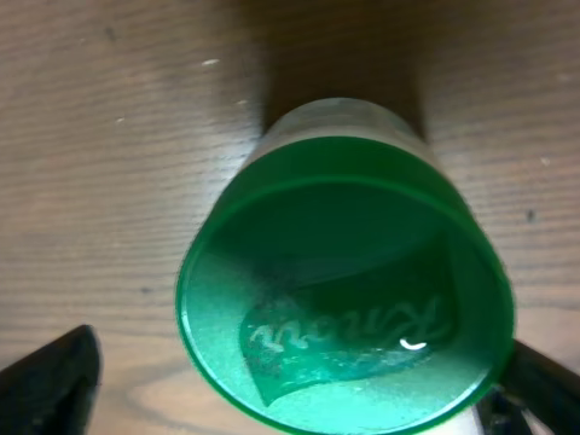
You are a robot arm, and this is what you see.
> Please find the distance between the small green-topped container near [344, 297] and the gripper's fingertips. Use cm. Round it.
3cm
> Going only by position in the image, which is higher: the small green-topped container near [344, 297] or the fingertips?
the small green-topped container near [344, 297]
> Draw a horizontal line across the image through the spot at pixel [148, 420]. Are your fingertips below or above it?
above
